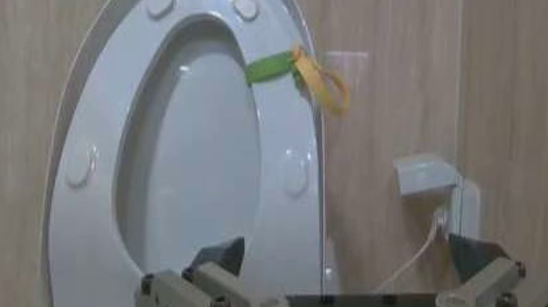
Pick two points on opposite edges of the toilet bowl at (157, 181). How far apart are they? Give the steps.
Actual span ~ 37.6 cm
Opposite edges: (47, 186), (321, 176)
Span in pixels = sqrt((321 - 47)**2 + (186 - 176)**2) = 274 px
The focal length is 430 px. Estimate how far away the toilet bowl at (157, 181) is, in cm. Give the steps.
Distance from the camera = focal length * actual span / span in pixels = 430 * 37.6 / 274 = 59.0 cm
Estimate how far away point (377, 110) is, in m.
0.900
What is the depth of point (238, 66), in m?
0.664
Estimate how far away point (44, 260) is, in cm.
55.8
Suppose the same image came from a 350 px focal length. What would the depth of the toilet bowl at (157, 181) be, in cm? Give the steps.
Distance from the camera = focal length * actual span / span in pixels = 350 * 37.6 / 274 = 48.0 cm
